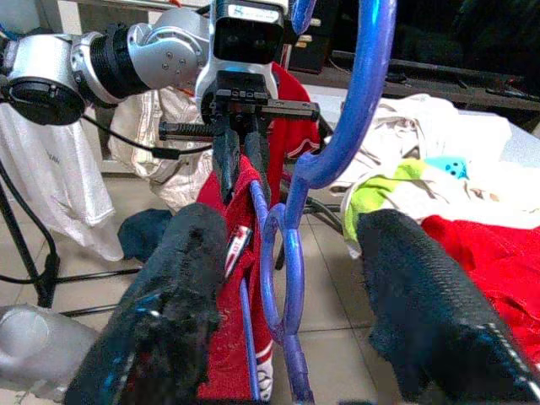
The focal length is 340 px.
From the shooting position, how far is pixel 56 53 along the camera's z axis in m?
0.31

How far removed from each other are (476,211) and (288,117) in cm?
45.3

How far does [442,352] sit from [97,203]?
0.92 m

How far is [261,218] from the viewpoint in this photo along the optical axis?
0.16 meters

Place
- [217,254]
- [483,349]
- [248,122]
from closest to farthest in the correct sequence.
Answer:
[483,349] < [217,254] < [248,122]

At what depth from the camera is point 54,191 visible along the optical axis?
872 mm

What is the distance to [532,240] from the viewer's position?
501 millimetres

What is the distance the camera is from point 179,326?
63mm

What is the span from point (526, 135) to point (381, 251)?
4.027 ft

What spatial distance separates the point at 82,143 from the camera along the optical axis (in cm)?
77.2

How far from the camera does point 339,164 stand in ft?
0.21

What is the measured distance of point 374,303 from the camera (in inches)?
3.35

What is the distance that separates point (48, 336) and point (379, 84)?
0.49 metres

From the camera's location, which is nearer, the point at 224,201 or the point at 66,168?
the point at 224,201

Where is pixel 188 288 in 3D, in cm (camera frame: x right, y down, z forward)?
(-1.6, 1.8, 6.8)

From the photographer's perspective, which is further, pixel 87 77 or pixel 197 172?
pixel 197 172

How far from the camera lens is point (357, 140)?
6.1 cm

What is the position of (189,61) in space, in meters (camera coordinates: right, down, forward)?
(-0.070, -0.119, 0.293)

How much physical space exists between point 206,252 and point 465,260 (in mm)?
479

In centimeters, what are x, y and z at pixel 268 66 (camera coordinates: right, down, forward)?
(-0.1, -9.9, 25.5)

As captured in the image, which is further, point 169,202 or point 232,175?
point 169,202

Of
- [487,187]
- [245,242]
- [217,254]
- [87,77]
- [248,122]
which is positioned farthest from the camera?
[487,187]

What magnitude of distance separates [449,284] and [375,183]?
22.93 inches
